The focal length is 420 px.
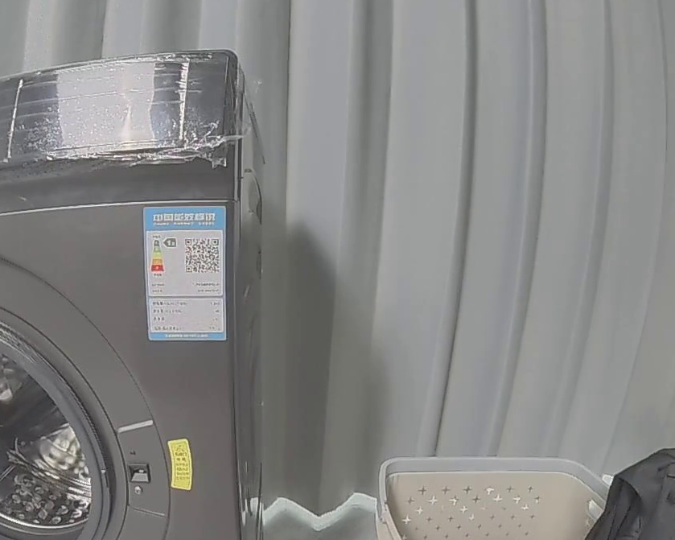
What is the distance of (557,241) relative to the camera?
39.94 inches

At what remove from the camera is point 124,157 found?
1.032 feet

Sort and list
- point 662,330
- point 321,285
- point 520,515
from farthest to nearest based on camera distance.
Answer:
point 662,330, point 321,285, point 520,515

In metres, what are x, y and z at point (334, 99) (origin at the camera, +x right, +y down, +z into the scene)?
(-0.004, -0.356, 0.875)

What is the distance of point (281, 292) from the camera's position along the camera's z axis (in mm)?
920

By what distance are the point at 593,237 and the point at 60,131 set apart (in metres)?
1.09

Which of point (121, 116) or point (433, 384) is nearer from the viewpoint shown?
point (121, 116)

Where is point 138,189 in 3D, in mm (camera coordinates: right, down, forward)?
(-158, -71, 325)

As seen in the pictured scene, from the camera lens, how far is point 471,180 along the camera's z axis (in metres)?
0.97

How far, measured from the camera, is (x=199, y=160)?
0.33m

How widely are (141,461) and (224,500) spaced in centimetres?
9.2

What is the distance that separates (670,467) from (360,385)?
704 mm

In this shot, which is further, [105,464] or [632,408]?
[632,408]

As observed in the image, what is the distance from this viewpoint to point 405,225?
967mm

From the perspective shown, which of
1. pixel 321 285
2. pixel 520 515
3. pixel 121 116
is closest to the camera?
pixel 121 116

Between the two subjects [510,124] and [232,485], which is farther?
[510,124]

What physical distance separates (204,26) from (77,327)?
783mm

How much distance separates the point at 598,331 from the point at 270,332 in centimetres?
88.5

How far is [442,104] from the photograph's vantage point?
0.91m

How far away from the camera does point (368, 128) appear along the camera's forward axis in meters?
0.91

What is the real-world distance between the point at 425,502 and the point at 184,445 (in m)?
0.47

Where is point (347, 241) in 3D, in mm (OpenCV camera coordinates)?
(22, -61, 888)

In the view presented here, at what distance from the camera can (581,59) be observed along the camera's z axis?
0.96 m
